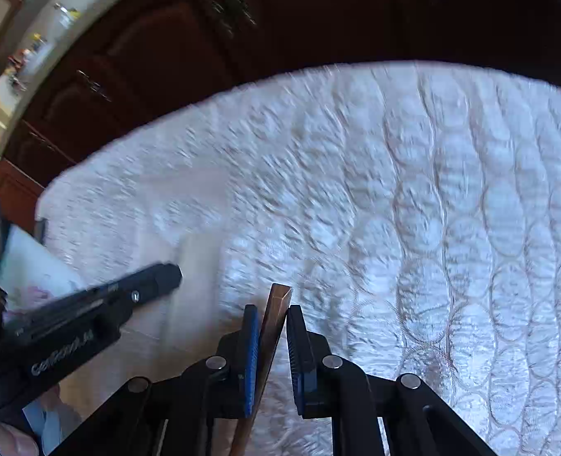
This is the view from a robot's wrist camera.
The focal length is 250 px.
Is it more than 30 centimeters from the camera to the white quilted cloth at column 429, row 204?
No.
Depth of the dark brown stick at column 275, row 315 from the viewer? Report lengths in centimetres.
Depth: 11.4 centimeters.
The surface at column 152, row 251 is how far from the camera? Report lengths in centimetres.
Maybe 18.9 centimeters.
